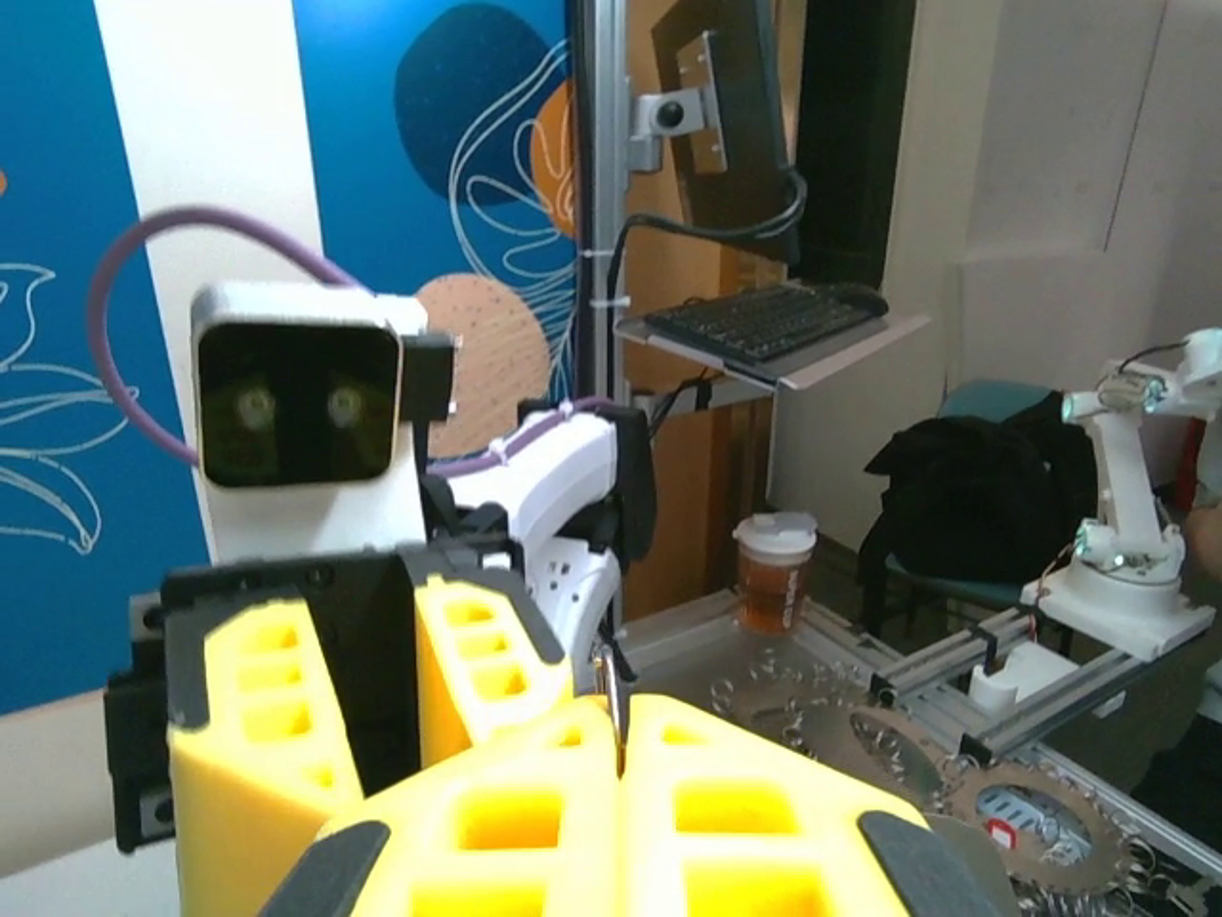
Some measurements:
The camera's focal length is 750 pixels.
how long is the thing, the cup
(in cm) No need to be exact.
It measures roughly 15 centimetres.
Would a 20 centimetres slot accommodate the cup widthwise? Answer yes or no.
Yes.
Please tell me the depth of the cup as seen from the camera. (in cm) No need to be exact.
Its depth is about 87 centimetres.
